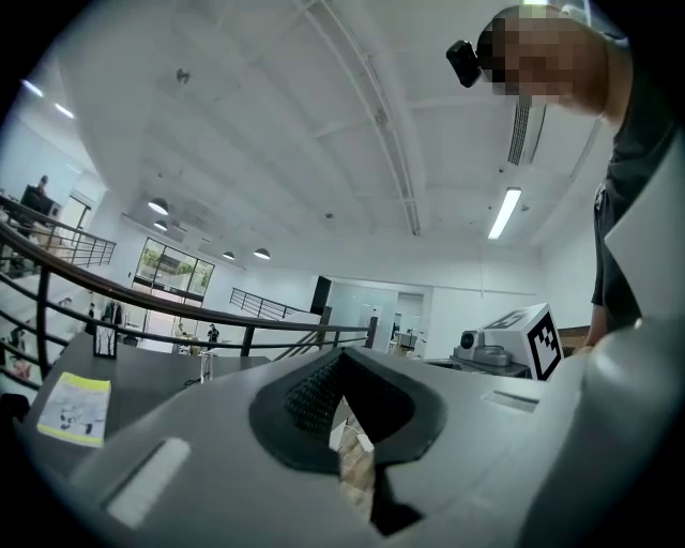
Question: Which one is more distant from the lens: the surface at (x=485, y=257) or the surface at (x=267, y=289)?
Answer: surface at (x=267, y=289)

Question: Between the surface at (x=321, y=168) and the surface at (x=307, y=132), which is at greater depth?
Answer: surface at (x=321, y=168)

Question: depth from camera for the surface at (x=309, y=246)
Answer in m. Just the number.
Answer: 5.19

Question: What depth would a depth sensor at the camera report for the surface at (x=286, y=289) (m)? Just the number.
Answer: 5.26

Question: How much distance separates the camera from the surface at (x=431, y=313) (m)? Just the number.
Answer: 3.10

